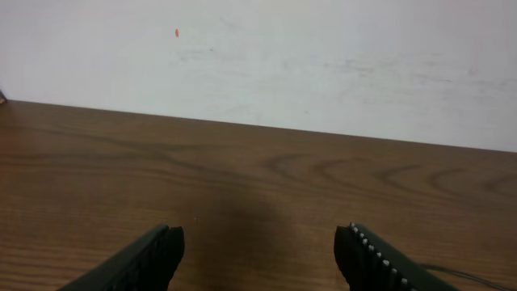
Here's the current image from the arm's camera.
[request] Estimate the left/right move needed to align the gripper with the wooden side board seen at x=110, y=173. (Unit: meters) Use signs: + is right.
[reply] -0.243
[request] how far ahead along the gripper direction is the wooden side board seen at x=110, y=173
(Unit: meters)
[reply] 0.287
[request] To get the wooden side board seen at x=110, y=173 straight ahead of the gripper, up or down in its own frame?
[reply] down
